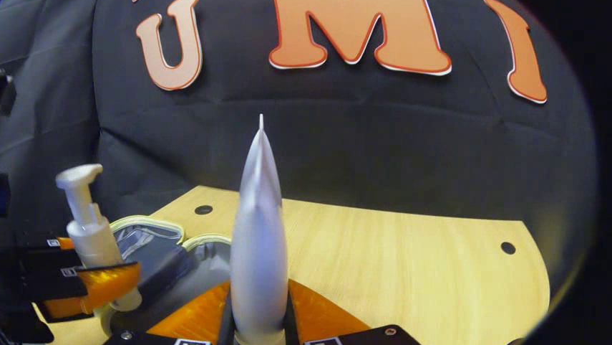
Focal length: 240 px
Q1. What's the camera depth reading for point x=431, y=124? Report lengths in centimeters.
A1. 40.6 centimetres.

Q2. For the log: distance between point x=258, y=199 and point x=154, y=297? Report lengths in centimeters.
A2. 34.2 centimetres.

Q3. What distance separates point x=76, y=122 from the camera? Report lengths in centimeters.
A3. 44.7 centimetres.

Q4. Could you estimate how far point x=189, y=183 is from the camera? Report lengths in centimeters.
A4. 68.3 centimetres.

